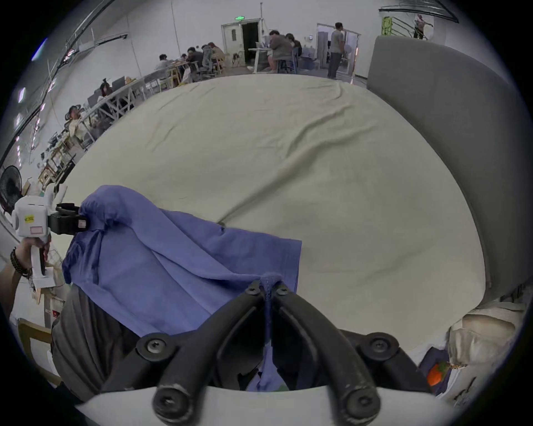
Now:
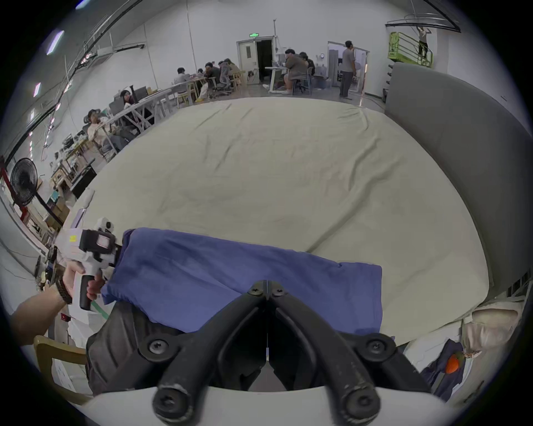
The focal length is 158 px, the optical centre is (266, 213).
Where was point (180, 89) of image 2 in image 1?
[161, 75]
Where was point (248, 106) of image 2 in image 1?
[213, 85]
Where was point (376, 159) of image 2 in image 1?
[337, 125]
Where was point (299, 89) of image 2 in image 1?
[284, 69]
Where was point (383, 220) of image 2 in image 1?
[329, 193]
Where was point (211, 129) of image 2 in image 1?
[167, 111]
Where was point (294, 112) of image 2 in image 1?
[257, 86]
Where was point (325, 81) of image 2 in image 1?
[313, 62]
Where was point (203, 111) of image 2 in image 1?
[170, 95]
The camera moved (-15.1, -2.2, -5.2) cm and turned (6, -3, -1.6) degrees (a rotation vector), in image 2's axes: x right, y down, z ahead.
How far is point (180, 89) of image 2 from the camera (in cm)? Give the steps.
Match in image 1: (161, 75)
Lens distortion: too large to triangulate
Depth by eye ≈ 187.2 cm
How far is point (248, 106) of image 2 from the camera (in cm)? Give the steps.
Match in image 1: (213, 85)
Lens distortion: too large to triangulate
Depth by eye ≈ 87.2 cm
